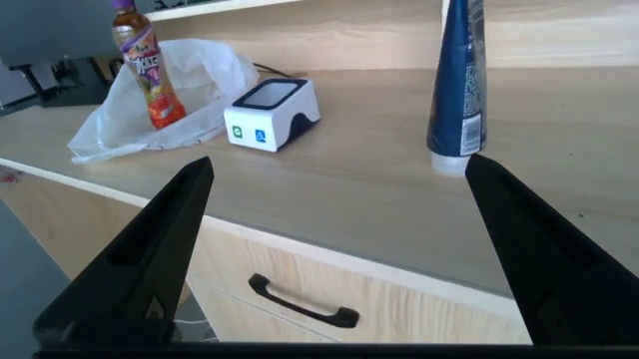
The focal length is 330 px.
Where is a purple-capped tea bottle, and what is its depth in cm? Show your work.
Location: (148, 61)
Edge pixels: (130, 68), (161, 54)
Size in the image = √((161 − 130)² + (68 − 54)²) = 34 px
Real size ≈ 5.5 cm
Distance from the camera = focal length × real size / size in the image = 330 × 5.5 / 34 = 53.4 cm
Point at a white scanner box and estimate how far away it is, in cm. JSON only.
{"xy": [272, 113], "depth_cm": 42.3}
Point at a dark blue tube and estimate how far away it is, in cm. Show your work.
Location: (458, 85)
Edge pixels: (433, 88), (486, 88)
Size in the image = 486 − 433 = 53 px
Real size ≈ 4.6 cm
Distance from the camera = focal length × real size / size in the image = 330 × 4.6 / 53 = 28.6 cm
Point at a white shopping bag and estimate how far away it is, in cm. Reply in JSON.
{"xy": [200, 69], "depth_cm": 68.9}
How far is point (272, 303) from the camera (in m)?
0.396
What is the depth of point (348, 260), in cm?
28.3
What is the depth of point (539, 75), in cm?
52.4
